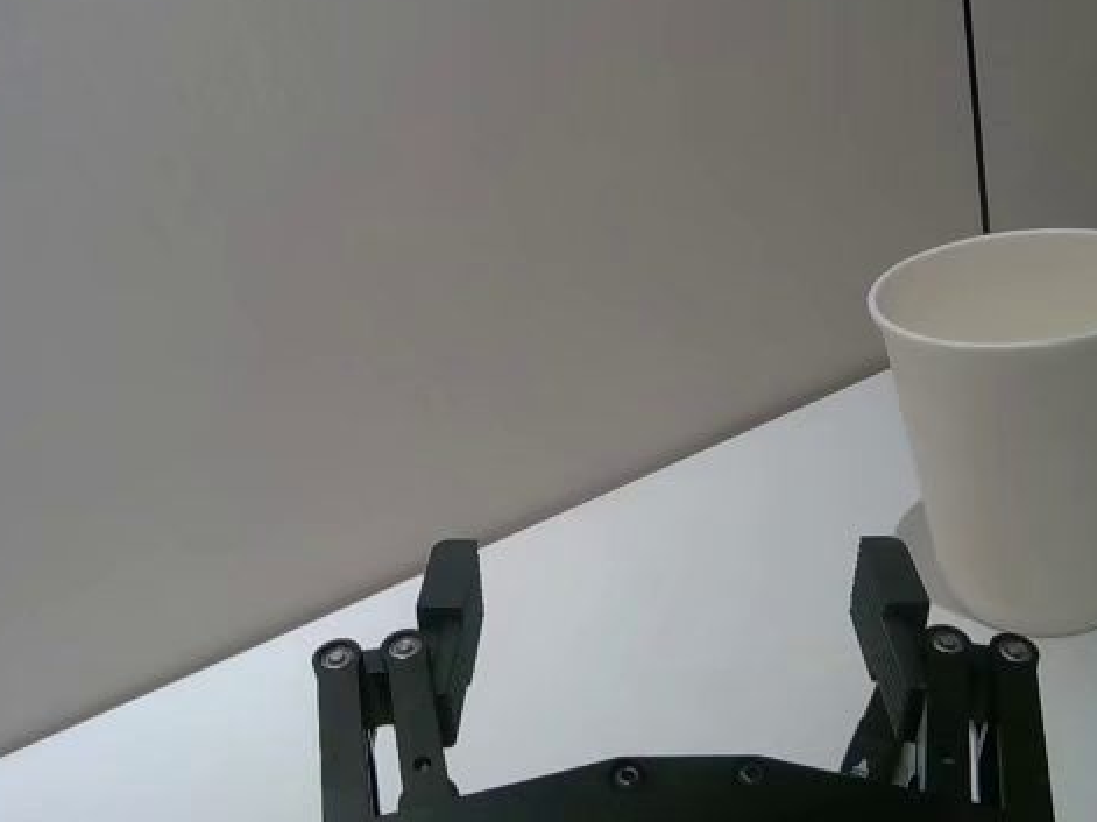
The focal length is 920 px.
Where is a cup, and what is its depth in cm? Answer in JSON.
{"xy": [1035, 480], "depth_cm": 26.1}
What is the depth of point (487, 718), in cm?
32.2
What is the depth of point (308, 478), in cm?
38.3
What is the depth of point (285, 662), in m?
0.38
